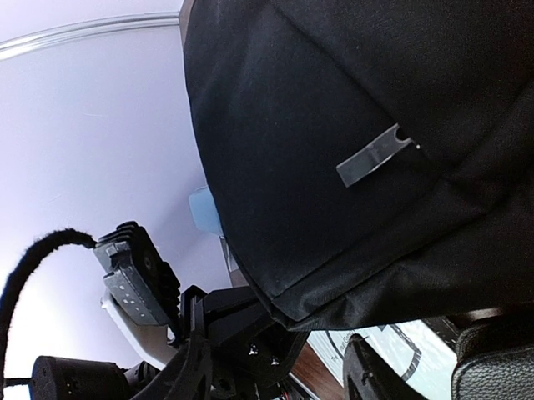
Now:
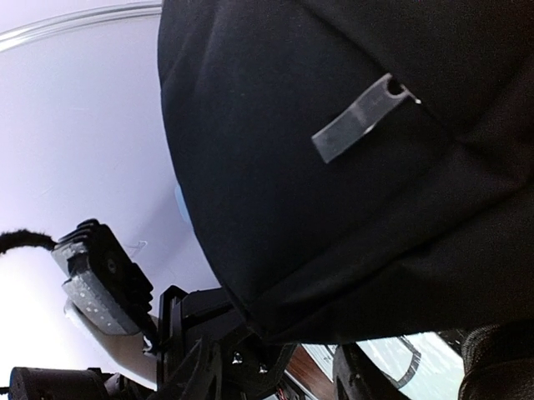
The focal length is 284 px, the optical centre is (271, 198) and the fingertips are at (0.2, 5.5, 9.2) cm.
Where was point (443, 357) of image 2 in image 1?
[441, 355]
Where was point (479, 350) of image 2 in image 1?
[469, 346]
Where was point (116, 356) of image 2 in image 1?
[144, 345]
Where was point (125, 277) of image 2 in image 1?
[158, 273]
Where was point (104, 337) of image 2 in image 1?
[135, 327]
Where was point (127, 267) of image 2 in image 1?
[159, 264]
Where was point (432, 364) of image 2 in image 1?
[431, 361]
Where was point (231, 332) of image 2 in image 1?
[250, 325]
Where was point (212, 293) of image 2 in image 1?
[232, 292]
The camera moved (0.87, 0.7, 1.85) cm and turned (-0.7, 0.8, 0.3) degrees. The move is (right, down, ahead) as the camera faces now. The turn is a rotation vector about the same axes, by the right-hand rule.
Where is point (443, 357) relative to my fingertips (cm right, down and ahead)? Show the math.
Same point in image 1: (441, 355)
Lens distortion: too large to triangulate
Estimated depth ≈ 11.3 cm
Right of the camera ≈ 9.0 cm
Down from the camera ≈ 8.4 cm
From the fingertips = (right, down, depth) - fingertips = (9.0, 8.4, 11.3) - (0.2, 5.5, 9.2) = (8.8, 2.9, 2.1) cm
Between the fingers? no
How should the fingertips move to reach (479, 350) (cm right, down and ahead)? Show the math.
Same point in image 1: (469, 346)
Lens distortion: too large to triangulate
Estimated depth ≈ 7.4 cm
Right of the camera ≈ 7.7 cm
Down from the camera ≈ 5.6 cm
From the fingertips = (right, down, depth) - fingertips = (7.7, 5.6, 7.4) - (0.2, 5.5, 9.2) = (7.5, 0.1, -1.8) cm
Between the fingers? no
